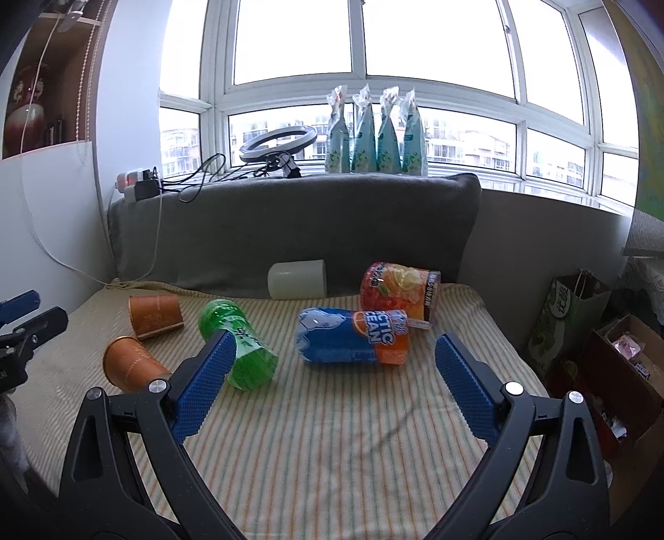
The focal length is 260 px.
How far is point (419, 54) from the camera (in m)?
0.890
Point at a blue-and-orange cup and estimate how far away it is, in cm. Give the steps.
Location: (353, 340)
Edges: (296, 334), (408, 338)
Size in pixels = √((408 - 296)² + (338 - 334)²) = 112 px
Real size ≈ 11.9 cm
Distance from the camera = focal length × real size / size in pixels = 260 × 11.9 / 112 = 27.6 cm
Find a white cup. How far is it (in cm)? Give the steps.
Location: (297, 278)
Edges: (267, 282), (326, 278)
Size in pixels = √((326 - 267)² + (282 - 278)²) = 59 px
Real size ≈ 10.2 cm
Distance from the camera = focal length × real size / size in pixels = 260 × 10.2 / 59 = 44.9 cm
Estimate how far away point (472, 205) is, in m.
0.402
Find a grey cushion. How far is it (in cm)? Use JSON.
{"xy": [291, 224], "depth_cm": 43.8}
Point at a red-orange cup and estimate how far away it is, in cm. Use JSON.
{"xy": [401, 288], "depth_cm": 30.4}
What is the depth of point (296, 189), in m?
0.421
